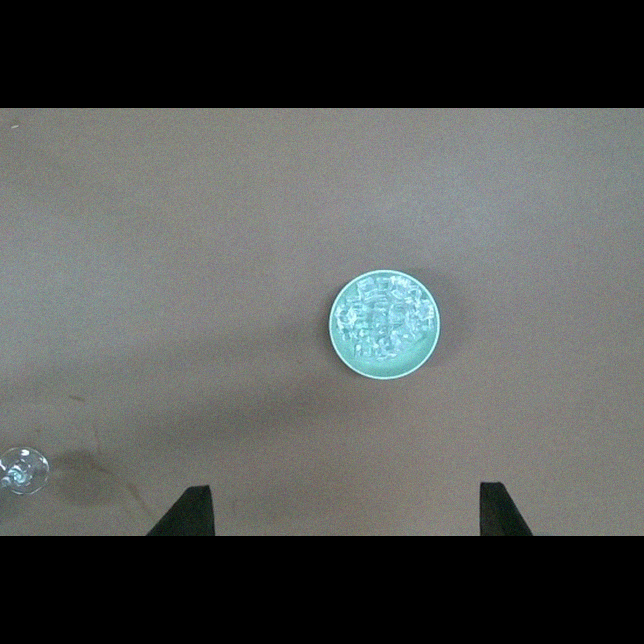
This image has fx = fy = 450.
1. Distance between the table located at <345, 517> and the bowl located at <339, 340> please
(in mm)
They're about 269 millimeters apart.
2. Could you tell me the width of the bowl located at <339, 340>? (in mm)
Approximately 135 millimeters.
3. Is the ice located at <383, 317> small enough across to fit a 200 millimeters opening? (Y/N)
Y
